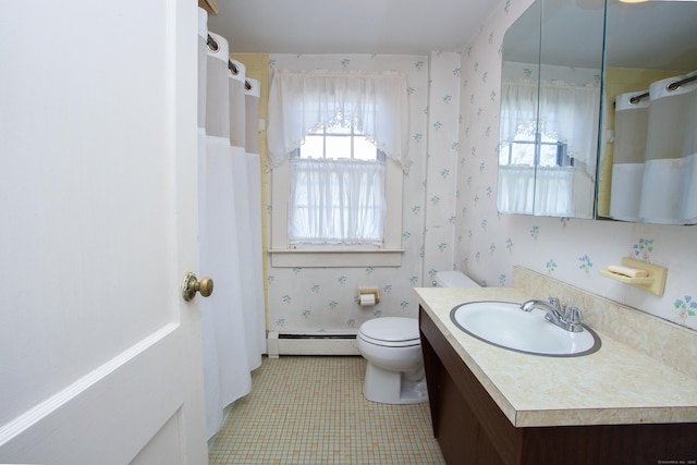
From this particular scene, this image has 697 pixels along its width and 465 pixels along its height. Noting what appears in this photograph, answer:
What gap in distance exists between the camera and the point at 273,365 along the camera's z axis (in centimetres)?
231

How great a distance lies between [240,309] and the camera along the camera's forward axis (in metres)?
1.73

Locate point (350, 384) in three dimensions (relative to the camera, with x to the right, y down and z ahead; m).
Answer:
(0.01, 0.99, 2.07)

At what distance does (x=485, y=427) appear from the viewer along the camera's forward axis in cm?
79

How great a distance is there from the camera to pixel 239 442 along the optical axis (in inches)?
62.3

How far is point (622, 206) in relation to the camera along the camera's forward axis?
0.89 m

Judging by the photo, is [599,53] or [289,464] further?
[289,464]

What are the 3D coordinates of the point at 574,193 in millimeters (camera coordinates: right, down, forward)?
(773, -134, 1088)

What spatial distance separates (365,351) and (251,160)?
53.7 inches

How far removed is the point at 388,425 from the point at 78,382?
1.60m

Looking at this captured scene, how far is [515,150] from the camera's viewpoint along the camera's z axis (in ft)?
4.75

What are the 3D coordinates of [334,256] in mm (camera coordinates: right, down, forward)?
(-102, 179, 2379)

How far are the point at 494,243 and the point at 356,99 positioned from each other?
1347mm

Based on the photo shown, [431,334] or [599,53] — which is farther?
[431,334]

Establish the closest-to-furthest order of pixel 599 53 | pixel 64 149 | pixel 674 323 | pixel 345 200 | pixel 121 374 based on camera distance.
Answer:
pixel 64 149 → pixel 121 374 → pixel 674 323 → pixel 599 53 → pixel 345 200

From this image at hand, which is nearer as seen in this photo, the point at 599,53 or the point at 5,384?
the point at 5,384

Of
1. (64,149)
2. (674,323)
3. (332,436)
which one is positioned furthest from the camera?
(332,436)

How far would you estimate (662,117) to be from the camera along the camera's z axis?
2.59ft

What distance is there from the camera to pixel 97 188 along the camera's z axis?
20.2 inches

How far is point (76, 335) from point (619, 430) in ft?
3.38

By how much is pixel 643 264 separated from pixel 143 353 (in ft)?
4.19

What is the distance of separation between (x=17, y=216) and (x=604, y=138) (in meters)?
1.32

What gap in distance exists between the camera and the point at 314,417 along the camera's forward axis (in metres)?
1.76
